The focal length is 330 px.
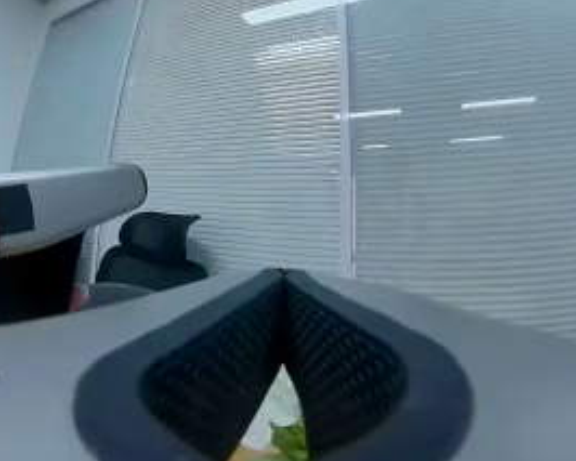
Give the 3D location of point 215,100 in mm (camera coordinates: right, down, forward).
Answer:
(-274, -467, 1126)

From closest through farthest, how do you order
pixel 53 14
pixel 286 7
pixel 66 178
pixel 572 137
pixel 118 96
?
pixel 66 178
pixel 572 137
pixel 286 7
pixel 118 96
pixel 53 14

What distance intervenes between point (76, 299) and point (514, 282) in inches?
36.51

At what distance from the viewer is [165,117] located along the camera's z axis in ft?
4.021

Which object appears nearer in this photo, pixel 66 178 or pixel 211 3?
pixel 66 178

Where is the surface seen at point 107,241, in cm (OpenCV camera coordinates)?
(-76.5, 8.1, 134.5)

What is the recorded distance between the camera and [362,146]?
918 mm

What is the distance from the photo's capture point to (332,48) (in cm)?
93.9

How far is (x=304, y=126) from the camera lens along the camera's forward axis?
0.989m

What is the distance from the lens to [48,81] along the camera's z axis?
65.07 inches

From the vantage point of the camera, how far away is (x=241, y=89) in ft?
3.548

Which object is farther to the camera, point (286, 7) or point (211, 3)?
point (211, 3)

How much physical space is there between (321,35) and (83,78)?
1.377m

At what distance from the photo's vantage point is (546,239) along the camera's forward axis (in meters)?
0.738

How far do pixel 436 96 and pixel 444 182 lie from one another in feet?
0.814

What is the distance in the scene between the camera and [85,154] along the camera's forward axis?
143.8 cm

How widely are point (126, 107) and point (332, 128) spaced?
98.3 centimetres

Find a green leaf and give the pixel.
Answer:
[286,444]
